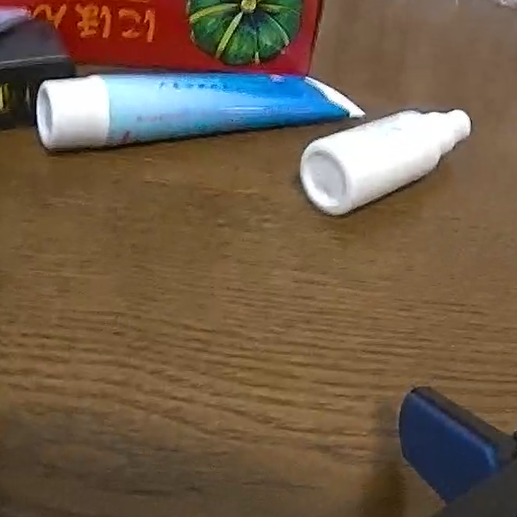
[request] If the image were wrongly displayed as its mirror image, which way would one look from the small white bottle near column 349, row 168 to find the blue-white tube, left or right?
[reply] Right.
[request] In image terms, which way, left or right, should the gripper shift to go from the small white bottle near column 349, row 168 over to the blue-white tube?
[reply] Left.
